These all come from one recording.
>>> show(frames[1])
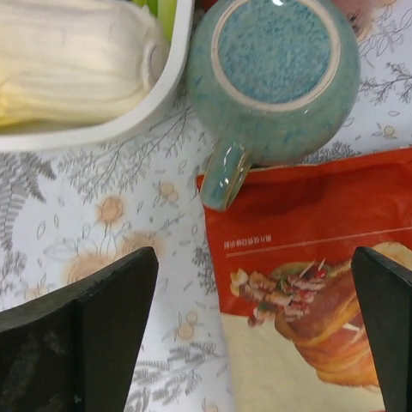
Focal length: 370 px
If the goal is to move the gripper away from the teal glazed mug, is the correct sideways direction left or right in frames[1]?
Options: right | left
left
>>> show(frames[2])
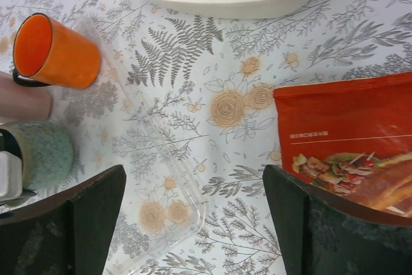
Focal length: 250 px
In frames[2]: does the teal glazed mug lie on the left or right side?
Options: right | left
left
